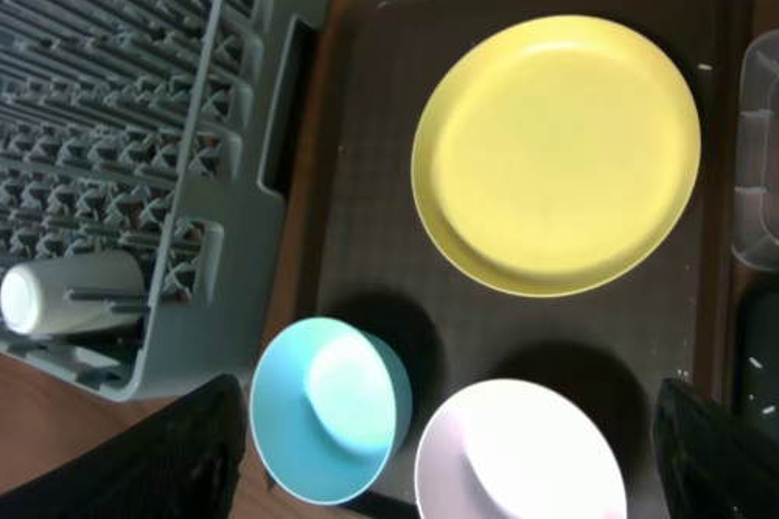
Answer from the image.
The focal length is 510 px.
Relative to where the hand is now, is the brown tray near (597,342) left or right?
Right
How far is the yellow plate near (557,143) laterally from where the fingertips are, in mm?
Right by 75 mm
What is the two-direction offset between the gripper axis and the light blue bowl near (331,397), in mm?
Left by 86 mm, then down by 200 mm
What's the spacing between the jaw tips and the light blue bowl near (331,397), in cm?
Roughly 31.4 cm
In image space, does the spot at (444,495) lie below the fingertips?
Yes
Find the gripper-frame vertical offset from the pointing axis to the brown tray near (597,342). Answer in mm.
Down by 118 mm
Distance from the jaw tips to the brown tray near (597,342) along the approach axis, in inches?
Roughly 7.3 in
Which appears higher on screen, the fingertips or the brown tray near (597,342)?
The brown tray near (597,342)
